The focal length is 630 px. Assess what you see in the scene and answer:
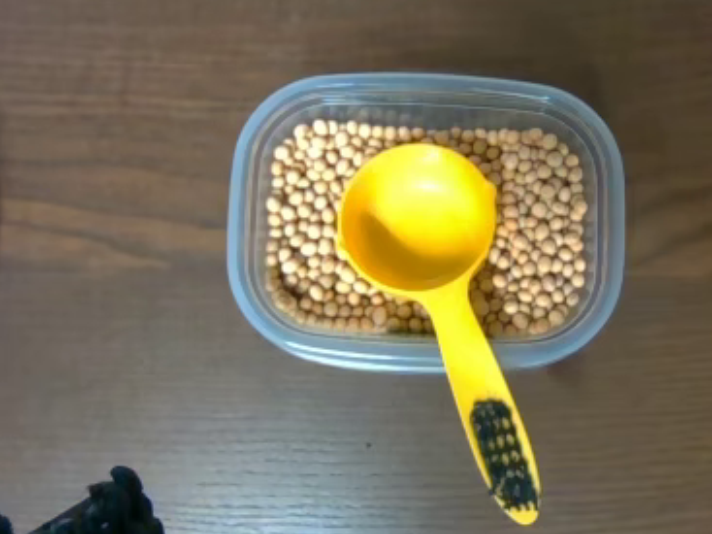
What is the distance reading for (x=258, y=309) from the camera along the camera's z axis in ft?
0.859

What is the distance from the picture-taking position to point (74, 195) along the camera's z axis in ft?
1.151

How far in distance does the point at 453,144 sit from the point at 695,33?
164 mm

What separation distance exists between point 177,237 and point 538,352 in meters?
0.197

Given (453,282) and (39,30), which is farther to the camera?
(39,30)

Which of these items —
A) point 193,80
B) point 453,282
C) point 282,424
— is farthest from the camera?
point 193,80

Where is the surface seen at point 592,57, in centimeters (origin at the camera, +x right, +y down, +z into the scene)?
(12.8, -11.4, 32.9)

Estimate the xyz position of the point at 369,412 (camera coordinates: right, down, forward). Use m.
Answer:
(0.008, 0.075, 0.323)

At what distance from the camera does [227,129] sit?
1.133 feet

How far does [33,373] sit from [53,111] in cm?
13.7

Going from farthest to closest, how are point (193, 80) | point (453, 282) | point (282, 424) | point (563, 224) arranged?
point (193, 80) → point (282, 424) → point (563, 224) → point (453, 282)

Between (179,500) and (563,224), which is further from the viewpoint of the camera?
(179,500)

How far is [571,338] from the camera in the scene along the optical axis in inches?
9.73

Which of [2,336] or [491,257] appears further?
[2,336]

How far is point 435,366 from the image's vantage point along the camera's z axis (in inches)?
9.86

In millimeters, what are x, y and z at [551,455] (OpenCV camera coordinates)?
(101, 97, 312)

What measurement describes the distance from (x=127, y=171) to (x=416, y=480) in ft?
0.719

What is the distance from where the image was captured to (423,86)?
260mm

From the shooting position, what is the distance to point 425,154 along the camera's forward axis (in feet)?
0.869

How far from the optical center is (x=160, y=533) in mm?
105

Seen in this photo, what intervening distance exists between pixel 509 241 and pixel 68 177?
9.13 inches

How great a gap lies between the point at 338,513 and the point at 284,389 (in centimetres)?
6.9

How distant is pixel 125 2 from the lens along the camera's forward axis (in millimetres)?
358
